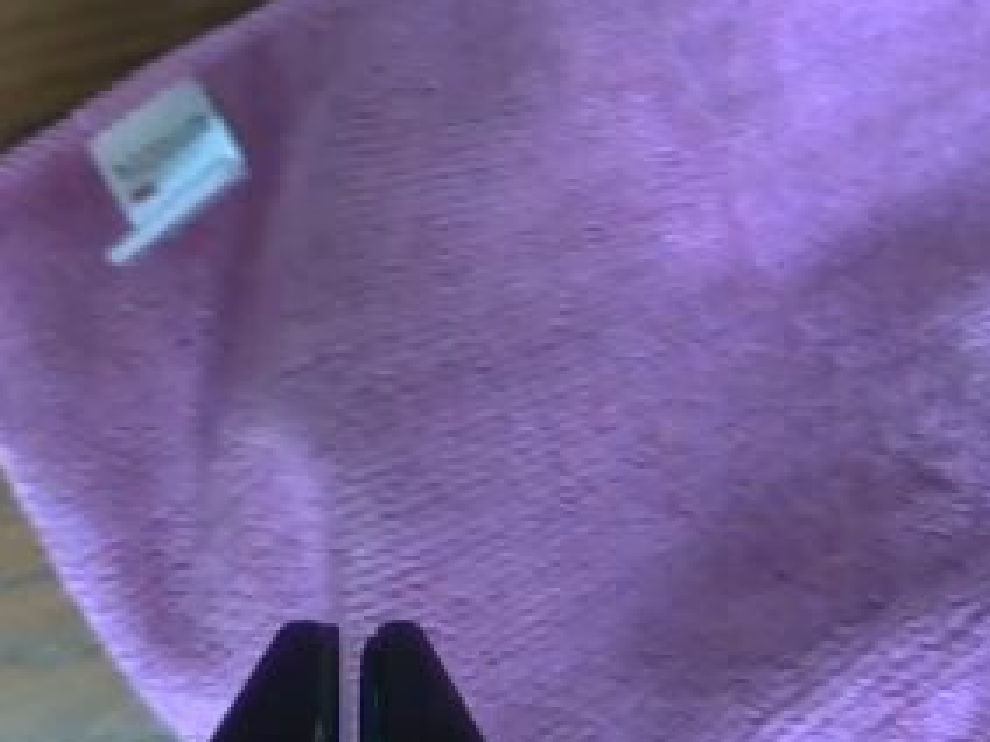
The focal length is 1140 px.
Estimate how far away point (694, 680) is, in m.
0.15
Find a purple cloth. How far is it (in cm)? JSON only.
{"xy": [792, 330], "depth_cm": 18.6}
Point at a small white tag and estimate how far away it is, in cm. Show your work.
Location: (169, 155)
Edges: (119, 119), (187, 216)
Span in the image = sqrt((187 - 119)**2 + (216 - 119)**2) = 118 px
Actual span ~ 1.8 cm
Depth = focal length * actual span / span in the image = 1140 * 1.8 / 118 = 17.4 cm
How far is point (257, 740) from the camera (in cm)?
7.1
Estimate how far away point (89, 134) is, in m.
0.17
